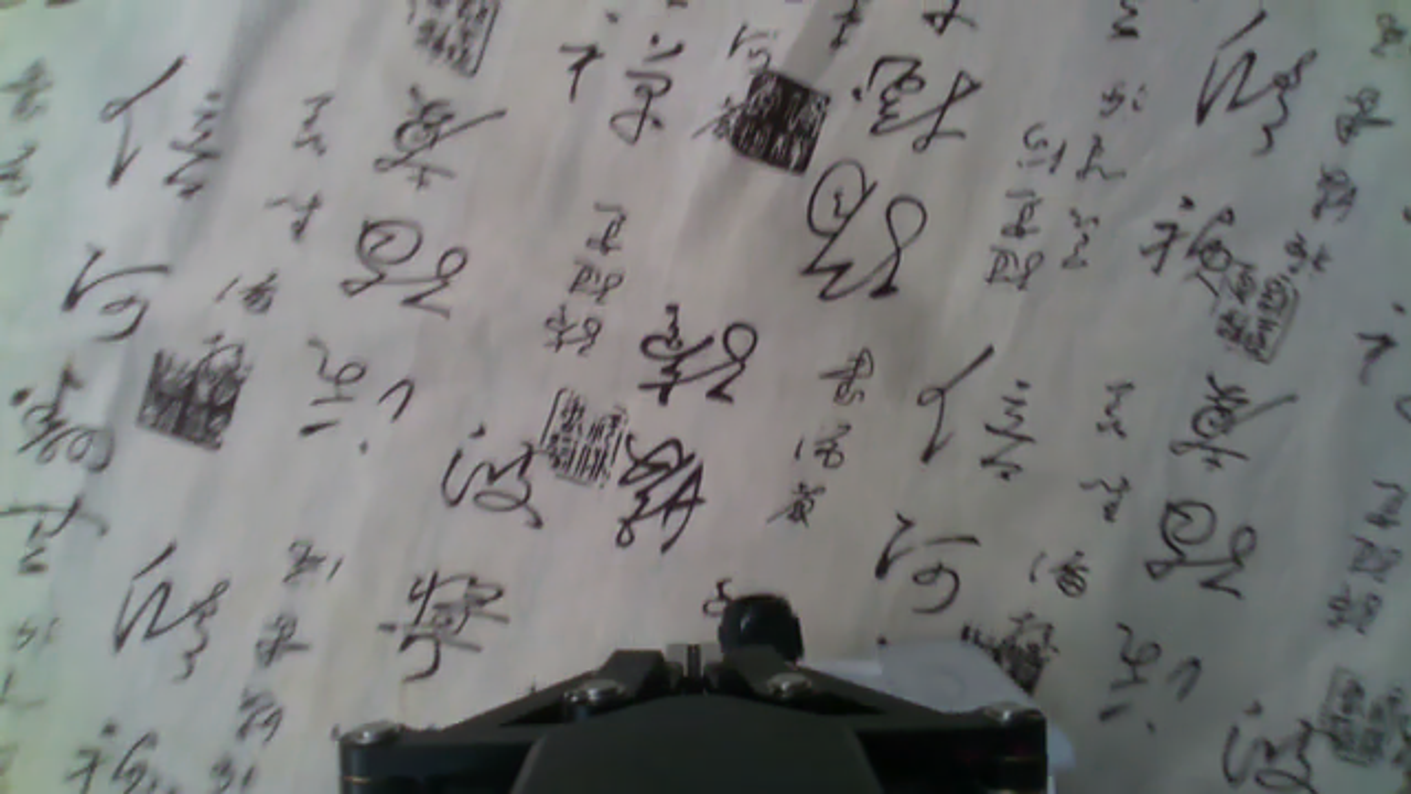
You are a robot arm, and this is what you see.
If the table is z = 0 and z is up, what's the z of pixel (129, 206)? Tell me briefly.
It's 0.0 inches up.
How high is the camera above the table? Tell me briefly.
It's 14.1 inches up.
